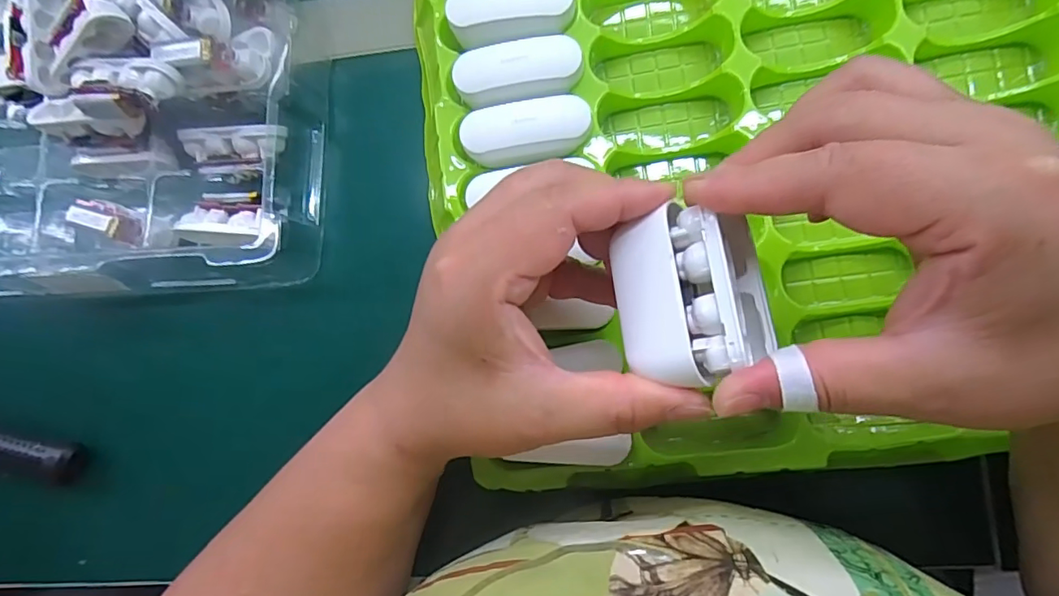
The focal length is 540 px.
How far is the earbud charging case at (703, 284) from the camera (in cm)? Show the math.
Edges: (693, 206), (693, 388)
Actual size ≈ 6.3 cm
Size in pixels = 388 - 206 = 182 px
Distance = focal length × actual size / size in pixels = 540 × 6.3 / 182 = 18.7 cm
